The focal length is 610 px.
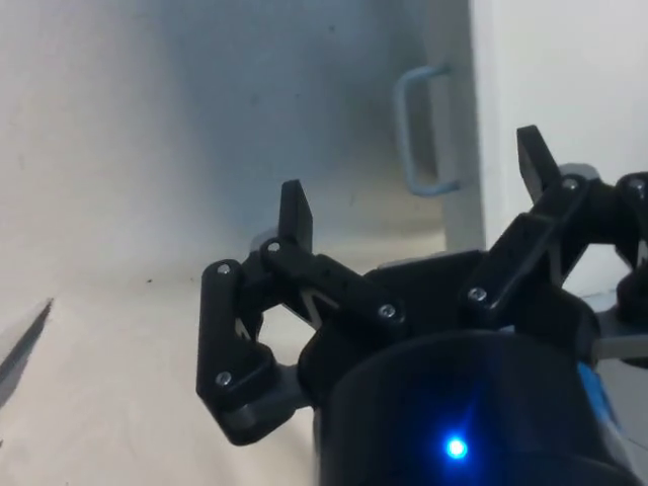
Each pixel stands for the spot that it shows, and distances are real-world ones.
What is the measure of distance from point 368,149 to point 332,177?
42 millimetres

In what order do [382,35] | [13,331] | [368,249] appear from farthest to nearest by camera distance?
[368,249], [382,35], [13,331]

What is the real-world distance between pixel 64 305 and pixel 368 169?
0.274 metres

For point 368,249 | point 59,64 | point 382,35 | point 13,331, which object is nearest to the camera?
point 59,64

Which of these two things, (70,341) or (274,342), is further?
(274,342)

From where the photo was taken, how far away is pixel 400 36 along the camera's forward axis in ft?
1.731

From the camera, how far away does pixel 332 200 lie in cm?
54.4

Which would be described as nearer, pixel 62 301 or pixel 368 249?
pixel 62 301

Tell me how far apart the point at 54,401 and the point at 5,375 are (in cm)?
4.4

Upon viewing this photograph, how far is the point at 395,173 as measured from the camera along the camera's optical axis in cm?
57.0

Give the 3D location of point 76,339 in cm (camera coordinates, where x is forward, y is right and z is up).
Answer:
(46.6, -18.7, -6.5)

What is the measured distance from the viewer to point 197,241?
49.1cm

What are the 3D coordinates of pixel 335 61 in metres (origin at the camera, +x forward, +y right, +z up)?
(0.505, 0.008, 0.157)

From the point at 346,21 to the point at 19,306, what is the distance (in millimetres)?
329

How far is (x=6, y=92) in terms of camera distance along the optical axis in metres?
0.395

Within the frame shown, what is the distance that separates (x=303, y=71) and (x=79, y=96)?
171 mm

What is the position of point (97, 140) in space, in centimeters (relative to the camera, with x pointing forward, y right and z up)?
(43.1, -15.9, 7.9)

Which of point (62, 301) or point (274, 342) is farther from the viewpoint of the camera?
point (274, 342)

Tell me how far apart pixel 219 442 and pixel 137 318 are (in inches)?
6.04

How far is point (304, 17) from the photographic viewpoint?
1.576 feet

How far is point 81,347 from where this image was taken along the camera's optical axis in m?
0.470

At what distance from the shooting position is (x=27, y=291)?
438mm

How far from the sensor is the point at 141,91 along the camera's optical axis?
1.429 ft
